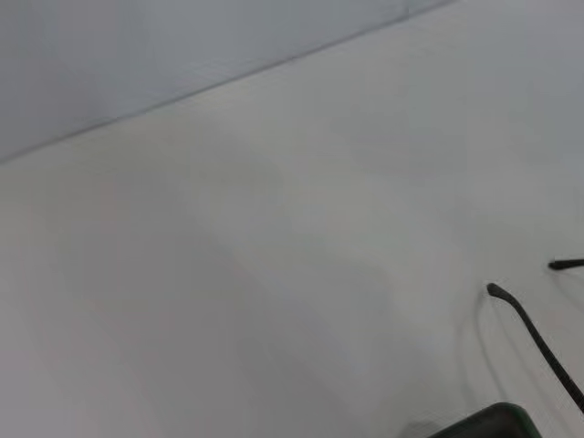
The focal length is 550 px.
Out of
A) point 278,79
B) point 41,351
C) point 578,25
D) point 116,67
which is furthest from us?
point 578,25

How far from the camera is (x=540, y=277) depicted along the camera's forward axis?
0.37 meters

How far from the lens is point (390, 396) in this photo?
294mm

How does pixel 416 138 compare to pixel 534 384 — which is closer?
pixel 534 384

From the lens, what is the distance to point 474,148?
43.4 cm

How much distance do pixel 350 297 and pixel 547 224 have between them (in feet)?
0.55

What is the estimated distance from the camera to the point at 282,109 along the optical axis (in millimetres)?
416

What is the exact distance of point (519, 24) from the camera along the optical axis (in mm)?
567

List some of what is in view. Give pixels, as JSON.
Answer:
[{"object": "case", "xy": [484, 424]}]

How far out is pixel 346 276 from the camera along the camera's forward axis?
33.6 cm

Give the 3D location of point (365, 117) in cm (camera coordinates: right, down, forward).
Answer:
(6.1, -8.1, 43.0)

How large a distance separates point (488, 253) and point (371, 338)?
0.11 metres

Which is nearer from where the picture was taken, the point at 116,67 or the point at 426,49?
the point at 116,67

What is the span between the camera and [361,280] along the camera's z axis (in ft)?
1.10

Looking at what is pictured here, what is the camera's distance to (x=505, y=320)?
340 millimetres

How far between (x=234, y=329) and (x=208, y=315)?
17mm

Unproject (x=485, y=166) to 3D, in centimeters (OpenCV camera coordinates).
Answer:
(15.1, -4.2, 42.3)

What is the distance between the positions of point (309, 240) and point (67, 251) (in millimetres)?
140
